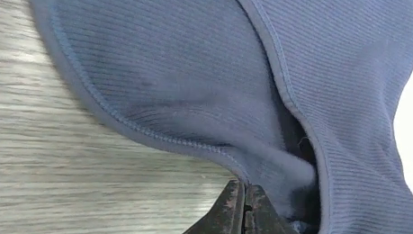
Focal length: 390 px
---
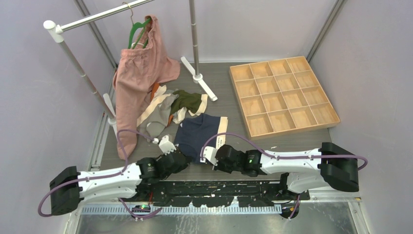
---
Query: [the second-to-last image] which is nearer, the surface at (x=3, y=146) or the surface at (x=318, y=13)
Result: The surface at (x=3, y=146)
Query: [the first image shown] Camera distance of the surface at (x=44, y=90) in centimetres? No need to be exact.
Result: ~14 centimeters
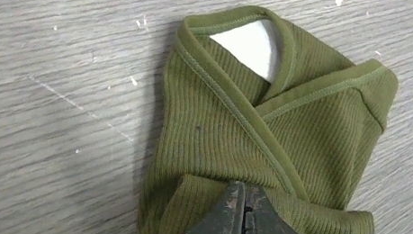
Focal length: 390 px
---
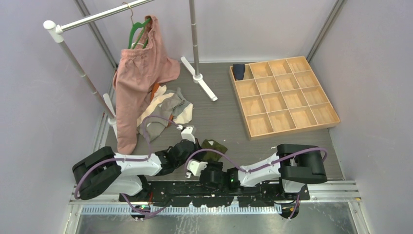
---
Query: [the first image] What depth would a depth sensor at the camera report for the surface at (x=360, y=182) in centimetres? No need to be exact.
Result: ~19 centimeters
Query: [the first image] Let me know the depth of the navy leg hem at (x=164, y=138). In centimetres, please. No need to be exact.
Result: ~15 centimeters
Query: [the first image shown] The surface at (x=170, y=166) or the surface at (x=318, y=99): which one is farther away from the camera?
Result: The surface at (x=318, y=99)
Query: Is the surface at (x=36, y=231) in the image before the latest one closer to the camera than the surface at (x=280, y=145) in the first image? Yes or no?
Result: Yes
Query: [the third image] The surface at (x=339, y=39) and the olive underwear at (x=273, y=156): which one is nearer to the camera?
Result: The olive underwear at (x=273, y=156)
